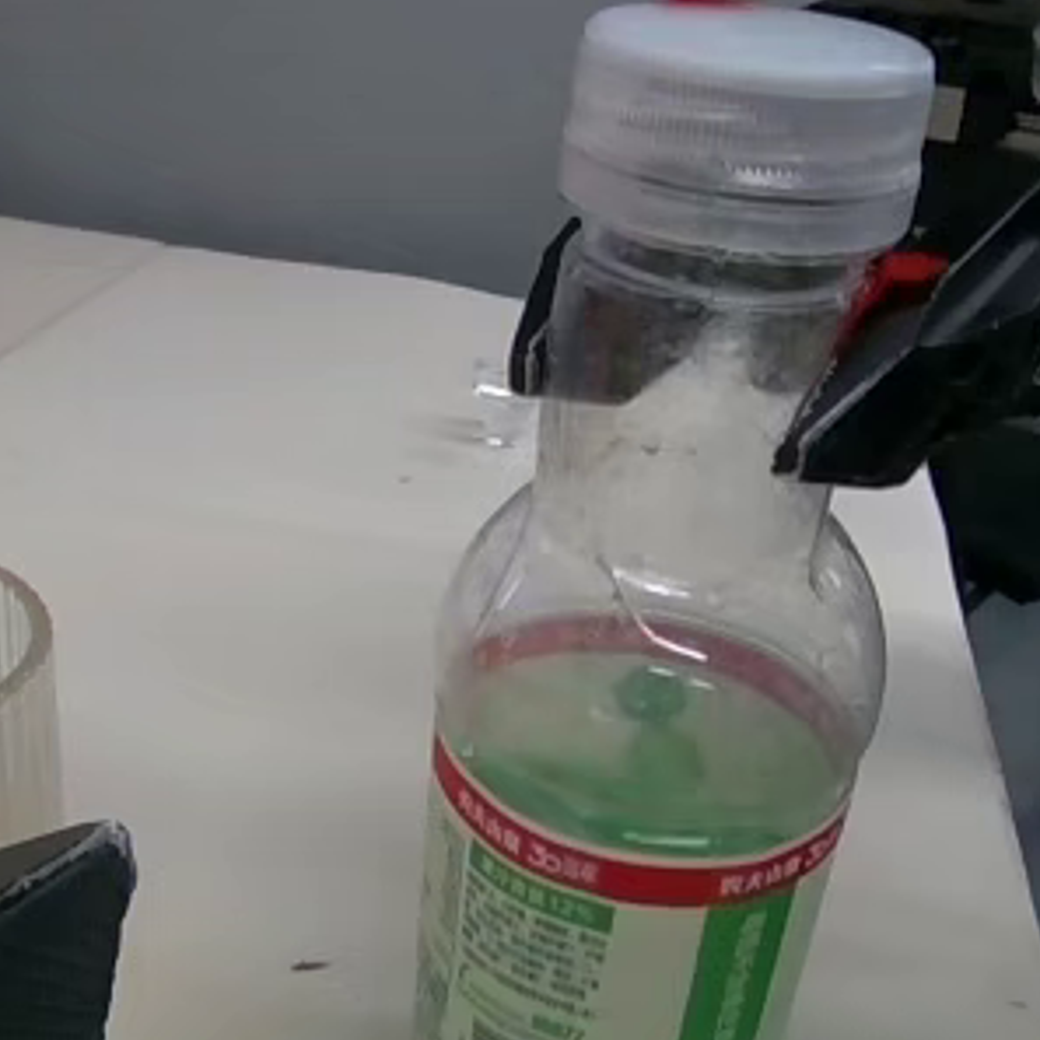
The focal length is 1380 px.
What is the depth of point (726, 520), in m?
0.173
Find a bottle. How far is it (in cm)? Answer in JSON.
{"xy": [663, 635], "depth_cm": 17.9}
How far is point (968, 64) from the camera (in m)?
0.198
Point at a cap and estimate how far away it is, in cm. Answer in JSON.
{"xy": [726, 127], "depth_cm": 14.5}
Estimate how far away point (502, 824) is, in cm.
19.1
